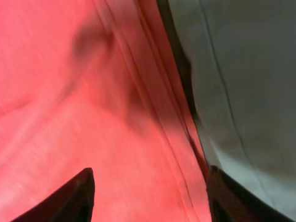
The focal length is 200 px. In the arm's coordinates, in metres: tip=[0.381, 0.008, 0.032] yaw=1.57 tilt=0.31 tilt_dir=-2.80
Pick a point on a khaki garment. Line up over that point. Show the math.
Khaki garment: at (274, 80)
Spot straight below the gripper: (156, 150)
Error right in the image ≈ 0.067 m
Error up in the image ≈ 0.049 m
Image right, in the arm's axes = (cos(yaw), sin(yaw)) = (cos(1.57), sin(1.57)) = (0.001, 1.000)
Image up, in the arm's axes = (-sin(yaw), cos(yaw)) = (-1.000, 0.001)
Move = error right · image right + error up · image up = 0.067 · (0.001, 1.000) + 0.049 · (-1.000, 0.001) = (-0.049, 0.067) m
Goal = tip + move = (0.381, 0.008) + (-0.049, 0.067) = (0.332, 0.075) m
Distance to move = √((-0.049)² + 0.067²) = 0.083 m
Lined up before the move (within 0.02 m)? 0.083 ≥ 0.02, so no
